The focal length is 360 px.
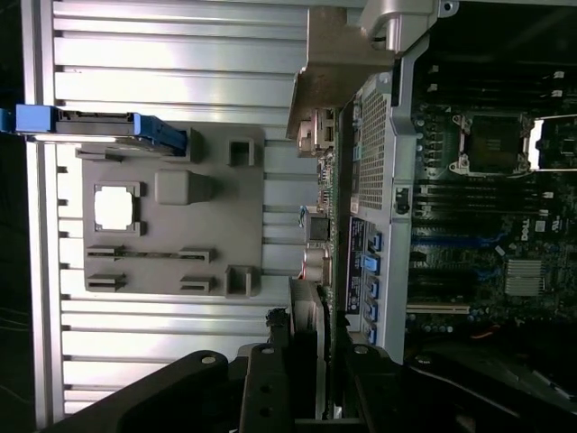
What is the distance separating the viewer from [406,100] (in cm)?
27.9

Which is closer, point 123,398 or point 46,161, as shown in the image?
point 123,398

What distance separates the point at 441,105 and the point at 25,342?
1.601 m

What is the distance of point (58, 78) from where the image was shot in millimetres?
421

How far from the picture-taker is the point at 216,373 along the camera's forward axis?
0.315 ft

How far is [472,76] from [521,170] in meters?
0.124

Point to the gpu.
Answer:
(324, 225)

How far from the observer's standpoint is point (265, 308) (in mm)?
449

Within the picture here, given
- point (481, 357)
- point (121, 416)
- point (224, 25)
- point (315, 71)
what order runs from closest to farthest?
1. point (121, 416)
2. point (315, 71)
3. point (481, 357)
4. point (224, 25)

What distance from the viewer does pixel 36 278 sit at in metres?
0.442

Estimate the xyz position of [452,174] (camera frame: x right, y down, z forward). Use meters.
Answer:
(0.194, -0.055, 0.417)

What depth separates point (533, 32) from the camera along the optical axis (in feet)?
1.066

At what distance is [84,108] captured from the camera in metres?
0.425

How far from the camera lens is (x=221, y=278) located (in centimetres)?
43.9

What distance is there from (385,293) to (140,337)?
0.330 m

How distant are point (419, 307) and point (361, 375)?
14.30 inches

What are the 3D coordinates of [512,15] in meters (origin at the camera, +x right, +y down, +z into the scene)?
(0.183, -0.167, 0.285)

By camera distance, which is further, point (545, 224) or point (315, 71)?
point (545, 224)
